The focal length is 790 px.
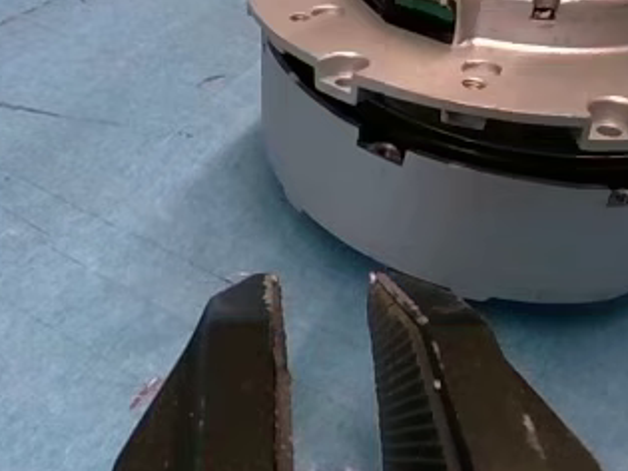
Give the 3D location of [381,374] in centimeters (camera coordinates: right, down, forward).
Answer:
(0.9, 1.8, 10.2)

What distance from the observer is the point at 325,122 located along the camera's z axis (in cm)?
12.4

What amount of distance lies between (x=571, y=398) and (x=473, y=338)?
0.057 metres

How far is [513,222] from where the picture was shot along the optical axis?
0.390 feet

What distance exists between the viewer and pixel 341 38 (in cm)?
12.2

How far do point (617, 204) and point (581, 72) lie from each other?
0.065ft

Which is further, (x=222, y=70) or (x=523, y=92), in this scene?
(x=222, y=70)

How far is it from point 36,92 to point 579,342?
0.126 metres

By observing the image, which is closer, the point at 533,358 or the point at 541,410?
the point at 541,410

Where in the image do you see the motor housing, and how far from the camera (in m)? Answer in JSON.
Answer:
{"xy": [515, 208], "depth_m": 0.117}

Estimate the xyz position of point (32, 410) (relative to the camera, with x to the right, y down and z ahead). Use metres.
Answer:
(-0.044, 0.027, 0.119)

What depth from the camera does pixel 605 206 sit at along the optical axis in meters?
0.117

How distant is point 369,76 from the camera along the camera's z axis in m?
0.113

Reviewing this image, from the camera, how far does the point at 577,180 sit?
0.377 feet

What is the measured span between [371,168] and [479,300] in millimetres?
28

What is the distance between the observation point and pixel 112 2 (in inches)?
8.10

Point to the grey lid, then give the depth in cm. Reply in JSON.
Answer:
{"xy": [545, 16], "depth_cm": 11.7}

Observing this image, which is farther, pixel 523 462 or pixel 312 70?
pixel 312 70

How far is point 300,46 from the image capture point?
0.393 ft
